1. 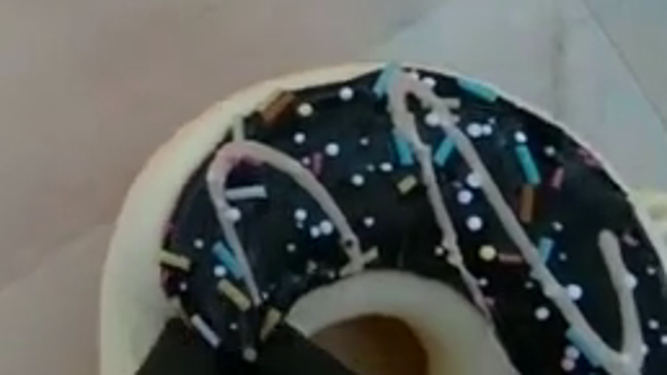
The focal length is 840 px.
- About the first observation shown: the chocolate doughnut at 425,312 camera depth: 106 millimetres.
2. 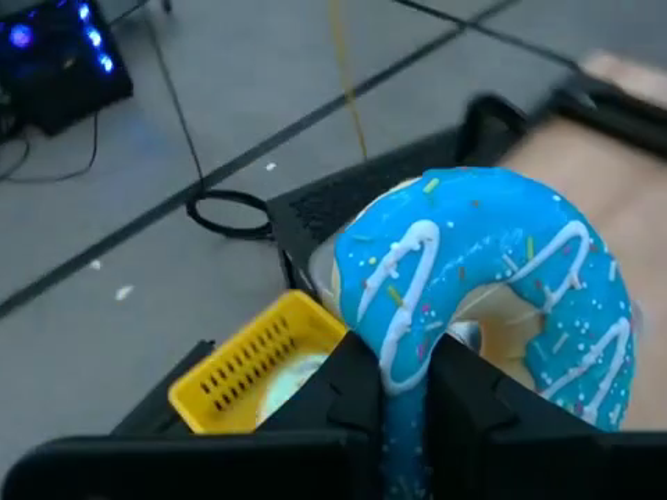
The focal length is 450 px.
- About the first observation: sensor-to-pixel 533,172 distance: 107 millimetres.
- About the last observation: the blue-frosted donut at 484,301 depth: 97 millimetres.
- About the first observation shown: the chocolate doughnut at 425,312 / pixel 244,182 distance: 27 millimetres.
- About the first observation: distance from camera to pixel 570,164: 108 millimetres.
